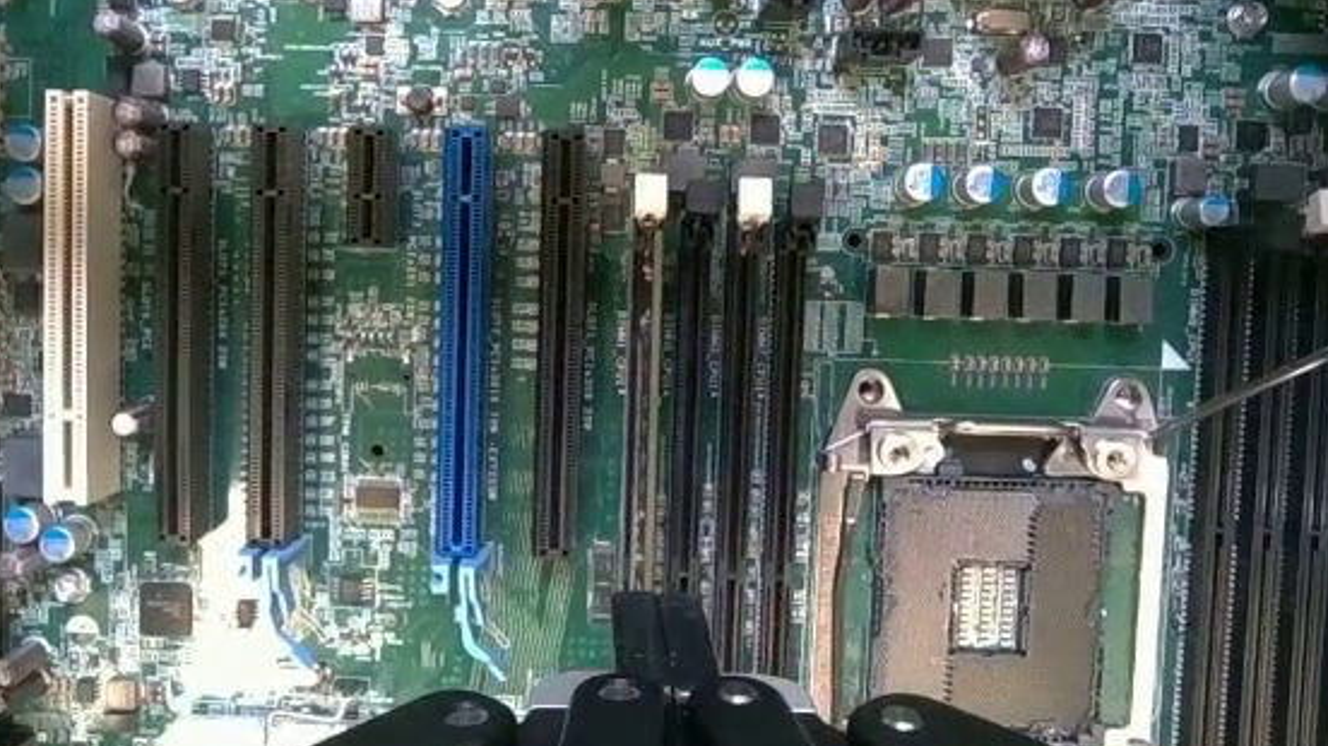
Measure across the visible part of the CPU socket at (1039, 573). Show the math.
Physical size ≈ 7.8 cm
Edges: (814, 567), (1165, 577)
Size in the image = √((1165 - 814)² + (577 - 567)²) = 351 px
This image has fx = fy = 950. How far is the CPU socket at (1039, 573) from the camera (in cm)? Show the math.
Distance from the camera = focal length · physical size / size in the image = 950 · 7.8 / 351 = 21.1 cm
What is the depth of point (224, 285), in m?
0.21
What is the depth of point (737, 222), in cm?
19.8
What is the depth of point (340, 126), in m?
0.21
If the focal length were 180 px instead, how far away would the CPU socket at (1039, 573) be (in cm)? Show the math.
Distance from the camera = focal length · physical size / size in the image = 180 · 7.8 / 351 = 4.0 cm
